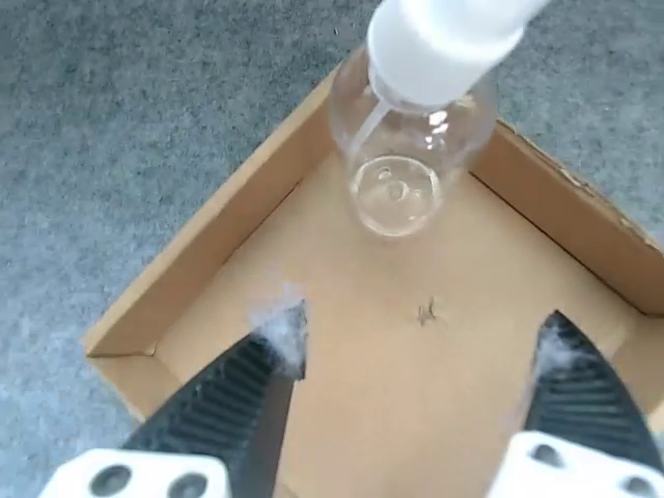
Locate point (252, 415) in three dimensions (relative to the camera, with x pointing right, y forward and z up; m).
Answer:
(-0.015, 0.092, -0.033)

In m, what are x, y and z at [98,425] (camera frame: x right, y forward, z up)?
(-0.098, 0.196, -0.074)

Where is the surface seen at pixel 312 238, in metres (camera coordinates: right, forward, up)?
(-0.008, 0.190, 0.004)

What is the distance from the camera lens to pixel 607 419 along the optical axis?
84 millimetres

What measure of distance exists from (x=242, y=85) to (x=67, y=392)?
15.1 cm

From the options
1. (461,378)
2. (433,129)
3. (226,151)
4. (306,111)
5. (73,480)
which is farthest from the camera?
(226,151)

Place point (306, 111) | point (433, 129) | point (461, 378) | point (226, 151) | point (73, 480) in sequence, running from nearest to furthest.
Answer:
point (73, 480), point (433, 129), point (306, 111), point (461, 378), point (226, 151)

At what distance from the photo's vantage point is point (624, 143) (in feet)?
0.59

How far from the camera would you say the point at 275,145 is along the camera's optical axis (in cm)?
15.5

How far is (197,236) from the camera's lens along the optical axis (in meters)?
0.16

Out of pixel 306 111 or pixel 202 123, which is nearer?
pixel 306 111

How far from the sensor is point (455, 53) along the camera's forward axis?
0.229 ft

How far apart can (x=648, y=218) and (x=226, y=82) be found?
17.9 centimetres

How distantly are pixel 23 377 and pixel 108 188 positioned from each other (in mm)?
89

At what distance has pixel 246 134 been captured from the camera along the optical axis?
20.1cm

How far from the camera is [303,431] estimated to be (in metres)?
0.18

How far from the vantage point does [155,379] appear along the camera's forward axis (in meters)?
0.18

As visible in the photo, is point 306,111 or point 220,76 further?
point 220,76

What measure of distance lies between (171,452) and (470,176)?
14.8cm

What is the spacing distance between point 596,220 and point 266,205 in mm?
115

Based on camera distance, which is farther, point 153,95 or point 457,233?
point 153,95

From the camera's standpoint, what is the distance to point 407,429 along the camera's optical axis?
0.18 metres

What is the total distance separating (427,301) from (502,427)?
54 millimetres
